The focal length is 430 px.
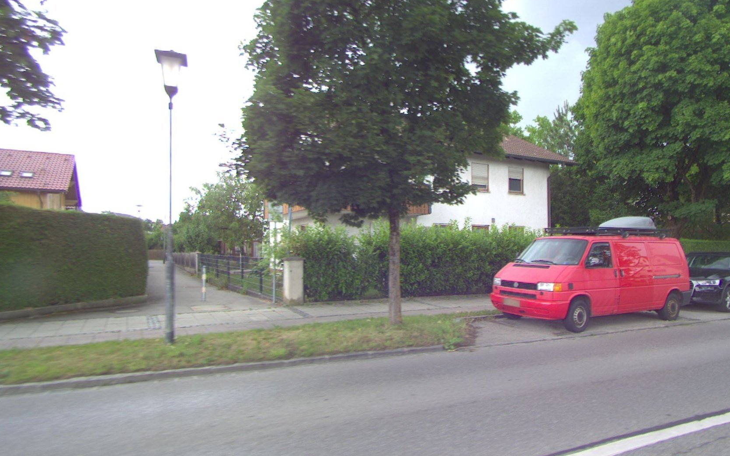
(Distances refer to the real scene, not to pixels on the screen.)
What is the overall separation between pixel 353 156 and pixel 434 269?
734cm

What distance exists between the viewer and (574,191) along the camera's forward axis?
25.7 m

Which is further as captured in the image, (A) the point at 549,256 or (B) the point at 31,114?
(A) the point at 549,256

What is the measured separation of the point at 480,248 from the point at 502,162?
843 centimetres

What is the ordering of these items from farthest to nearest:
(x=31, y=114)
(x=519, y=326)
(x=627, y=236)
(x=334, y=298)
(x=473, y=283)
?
1. (x=473, y=283)
2. (x=334, y=298)
3. (x=627, y=236)
4. (x=519, y=326)
5. (x=31, y=114)

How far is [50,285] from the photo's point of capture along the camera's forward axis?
925 cm

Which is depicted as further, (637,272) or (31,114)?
(637,272)

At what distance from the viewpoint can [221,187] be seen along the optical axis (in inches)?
1279

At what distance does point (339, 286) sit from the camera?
1163 centimetres

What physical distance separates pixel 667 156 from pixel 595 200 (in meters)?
6.32

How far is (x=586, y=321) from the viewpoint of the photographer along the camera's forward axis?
358 inches

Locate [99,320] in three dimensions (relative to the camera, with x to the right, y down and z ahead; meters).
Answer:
(-4.98, 1.66, 7.96)

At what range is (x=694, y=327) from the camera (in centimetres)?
850

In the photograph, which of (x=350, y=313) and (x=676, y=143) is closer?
(x=350, y=313)

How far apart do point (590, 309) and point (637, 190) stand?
64.2 ft

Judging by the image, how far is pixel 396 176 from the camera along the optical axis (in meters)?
6.98

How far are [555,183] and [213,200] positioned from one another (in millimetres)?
22815

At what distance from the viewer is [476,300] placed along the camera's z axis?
11.8 meters

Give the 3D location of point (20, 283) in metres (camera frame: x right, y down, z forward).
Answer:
(-6.97, 1.09, 8.61)

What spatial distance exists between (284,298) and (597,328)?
693cm

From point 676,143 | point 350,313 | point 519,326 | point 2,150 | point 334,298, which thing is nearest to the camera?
point 519,326

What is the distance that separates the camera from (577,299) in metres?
8.59

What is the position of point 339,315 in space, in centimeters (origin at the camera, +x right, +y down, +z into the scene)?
(-51, 170, 863)
